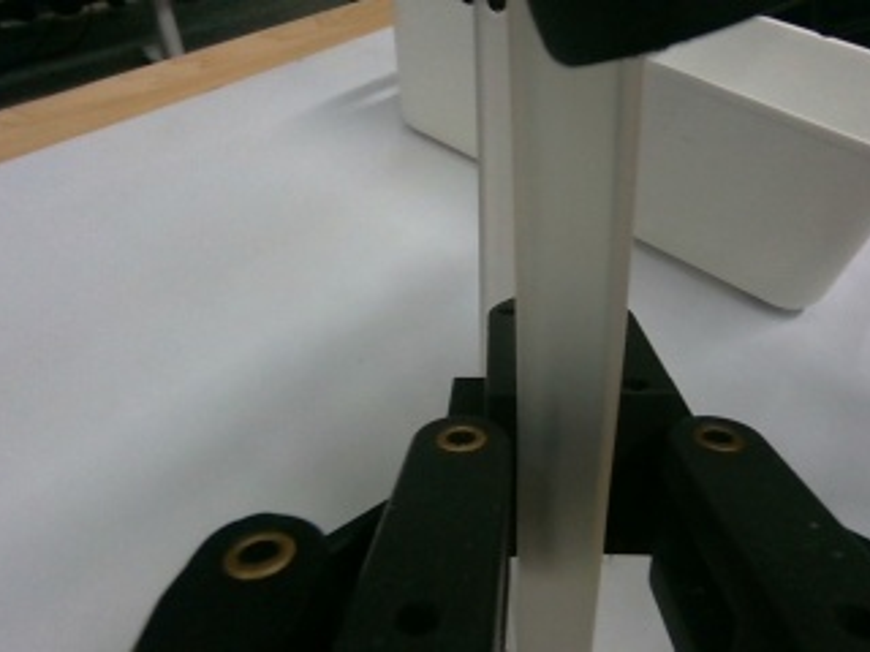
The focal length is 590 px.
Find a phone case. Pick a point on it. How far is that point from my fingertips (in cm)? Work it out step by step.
Where the fingertips would meet: pixel (550, 366), depth ≈ 11.4 cm
Phone case: pixel (564, 313), depth ≈ 6.4 cm
Forward = object depth − fingertip depth = 6.4 − 11.4 = -5.0 cm
Right of the fingertips ≈ -0.3 cm
Down from the fingertips ≈ -0.9 cm
Distance = √(forward² + right² + down²) = √((-5.0)² + (-0.3)² + (-0.9)²) = 5.1 cm
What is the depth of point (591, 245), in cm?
6.0
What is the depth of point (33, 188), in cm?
30.1
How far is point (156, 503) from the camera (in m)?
0.198
